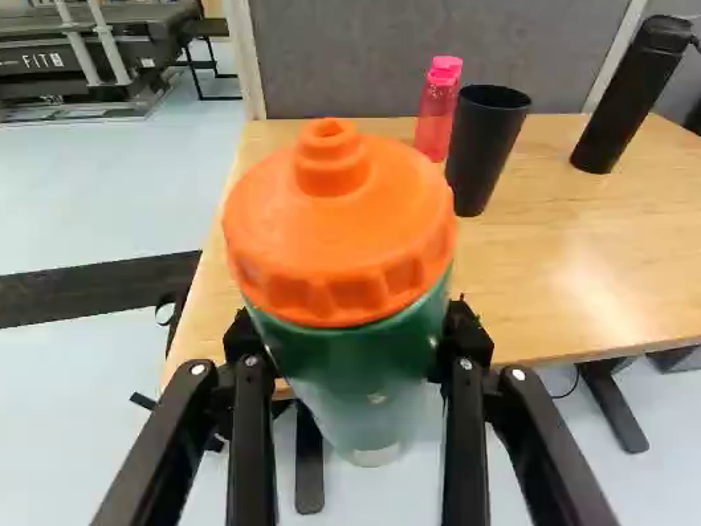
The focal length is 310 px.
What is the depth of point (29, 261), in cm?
128.1
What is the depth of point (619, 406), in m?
0.890
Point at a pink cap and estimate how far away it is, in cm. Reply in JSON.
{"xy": [447, 66], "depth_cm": 49.3}
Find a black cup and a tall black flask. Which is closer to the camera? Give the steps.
Black cup: at (492, 113), depth ≈ 36.5 cm
Tall black flask: at (653, 56), depth ≈ 45.7 cm
Depths: 36.5 < 45.7
Closer to the camera: black cup
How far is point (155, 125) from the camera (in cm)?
230.3
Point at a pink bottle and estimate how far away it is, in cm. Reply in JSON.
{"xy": [439, 100], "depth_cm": 51.7}
